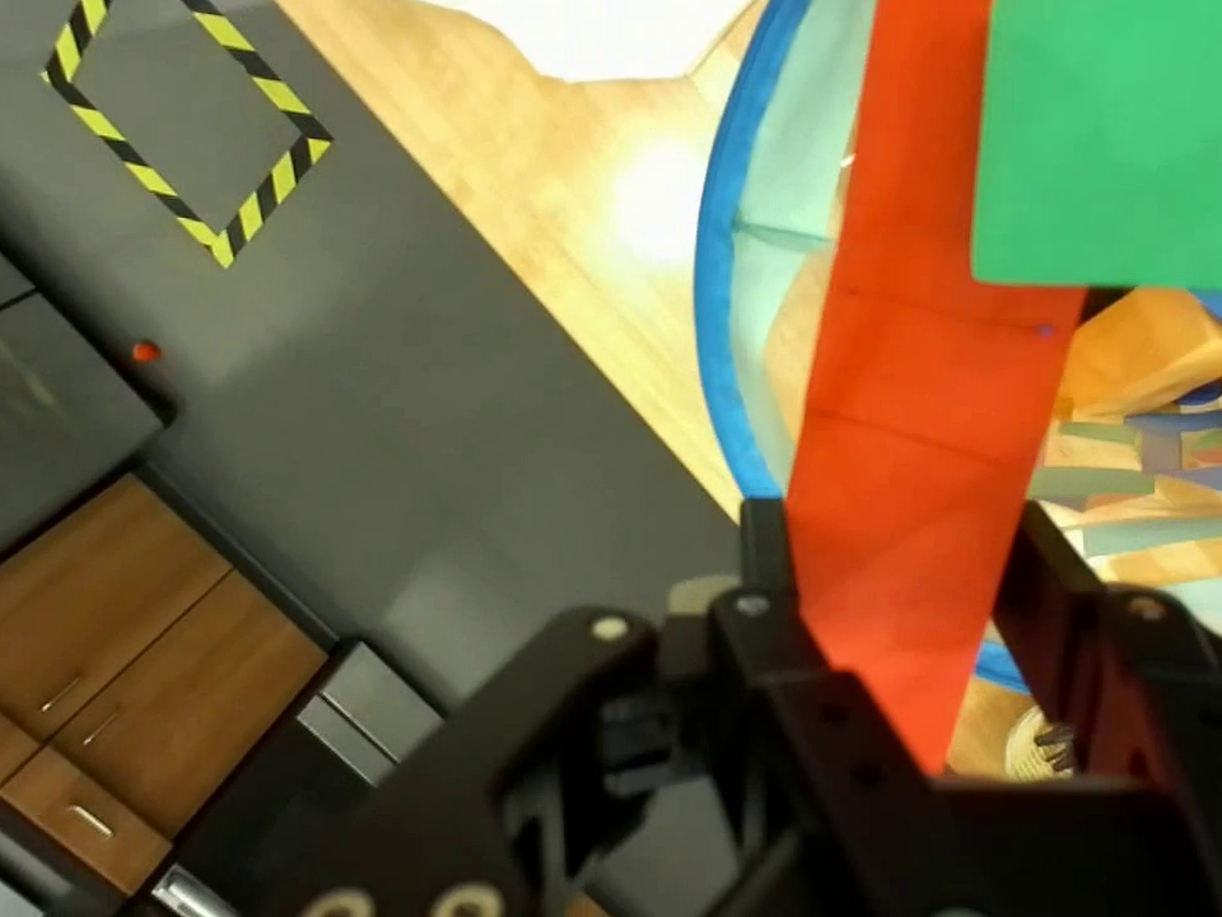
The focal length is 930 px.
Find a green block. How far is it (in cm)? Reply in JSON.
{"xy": [1181, 112], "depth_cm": 10.7}
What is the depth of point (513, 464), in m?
2.131
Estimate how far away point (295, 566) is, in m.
2.591
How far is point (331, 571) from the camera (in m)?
2.561
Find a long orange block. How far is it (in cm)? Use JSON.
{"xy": [938, 358], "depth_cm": 14.1}
